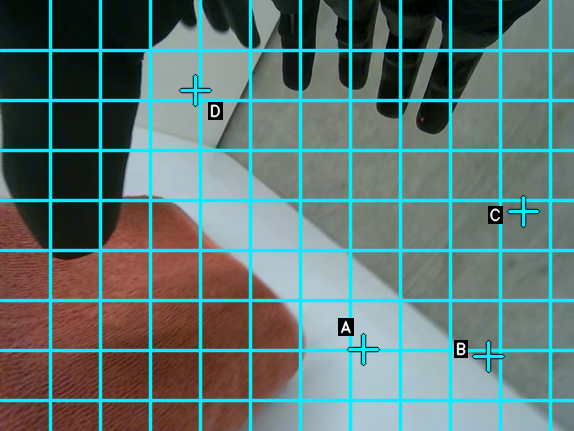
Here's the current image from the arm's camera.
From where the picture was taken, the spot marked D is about 76.7 cm away.
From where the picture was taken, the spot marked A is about 39.9 cm away.
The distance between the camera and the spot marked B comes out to 53.6 cm.
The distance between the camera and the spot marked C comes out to 52.1 cm.
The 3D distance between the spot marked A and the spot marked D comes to 62.6 cm.
